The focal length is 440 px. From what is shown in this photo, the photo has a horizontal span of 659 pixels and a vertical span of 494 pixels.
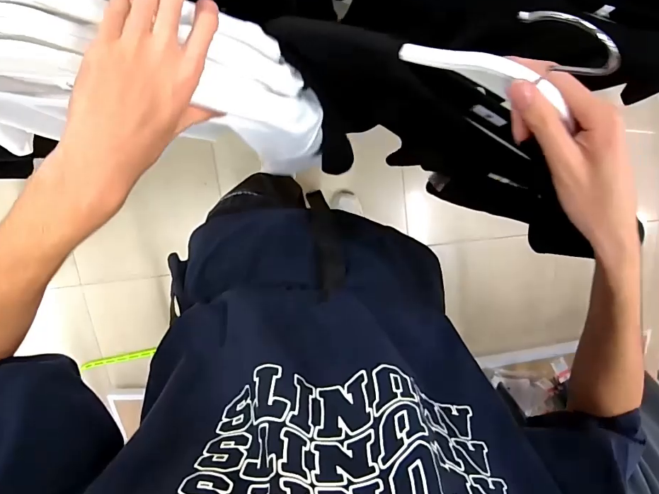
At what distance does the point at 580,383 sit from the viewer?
34.8 cm

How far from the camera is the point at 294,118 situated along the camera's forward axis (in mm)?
356

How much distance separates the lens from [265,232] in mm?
475

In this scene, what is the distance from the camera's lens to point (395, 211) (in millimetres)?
1439

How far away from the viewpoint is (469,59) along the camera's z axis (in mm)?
250

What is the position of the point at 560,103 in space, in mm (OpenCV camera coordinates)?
(147, -87, 232)

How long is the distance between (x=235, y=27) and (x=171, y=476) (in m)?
0.33

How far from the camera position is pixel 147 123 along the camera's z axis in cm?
23.6

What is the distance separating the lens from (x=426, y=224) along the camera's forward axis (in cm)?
146.7

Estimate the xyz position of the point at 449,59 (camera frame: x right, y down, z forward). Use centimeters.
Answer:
(8.4, -12.1, 26.0)

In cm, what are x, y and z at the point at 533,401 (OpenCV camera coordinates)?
(89.2, 61.4, 161.9)

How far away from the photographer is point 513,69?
0.23m

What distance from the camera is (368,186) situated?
1.42 metres
